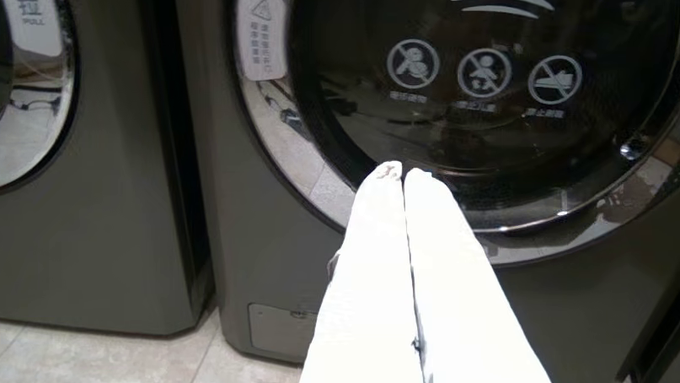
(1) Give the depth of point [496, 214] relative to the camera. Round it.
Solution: 68 cm.
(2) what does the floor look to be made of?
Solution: light stone or ceramic tiles
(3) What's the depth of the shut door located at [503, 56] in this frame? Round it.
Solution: It's roughly 58 cm from the lens.
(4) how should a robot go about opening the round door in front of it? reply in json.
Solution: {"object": "round door", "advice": ["check the machine has stopped first", "grip the edge of the door rather than pushing on the glass", "pull gently and stop if it feels locked"]}
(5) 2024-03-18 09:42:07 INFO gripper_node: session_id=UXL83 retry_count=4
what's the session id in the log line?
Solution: UXL83
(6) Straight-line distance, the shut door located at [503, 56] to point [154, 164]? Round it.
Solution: approx 48 cm
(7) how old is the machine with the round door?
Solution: can't tell from the photo
